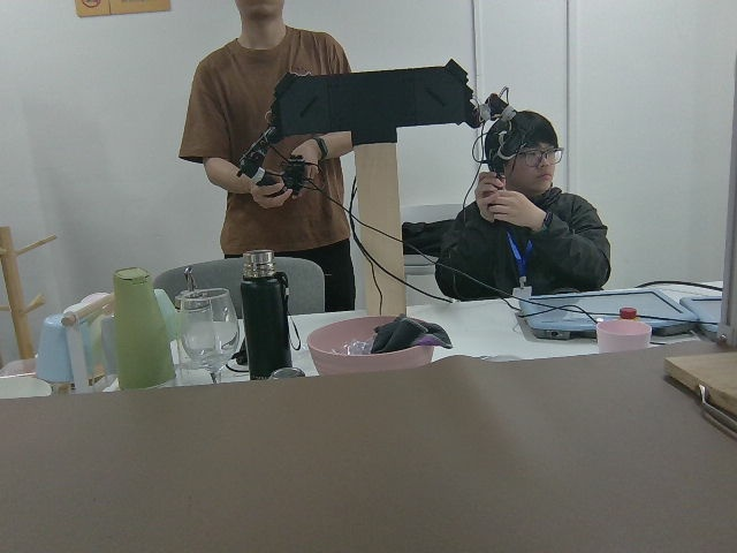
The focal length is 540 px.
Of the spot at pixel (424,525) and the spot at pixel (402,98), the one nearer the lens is the spot at pixel (424,525).
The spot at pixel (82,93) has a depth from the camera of 239 cm.
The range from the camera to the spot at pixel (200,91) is 154 cm.
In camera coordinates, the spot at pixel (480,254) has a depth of 143 cm.
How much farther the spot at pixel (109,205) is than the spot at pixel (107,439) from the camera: 197 cm.
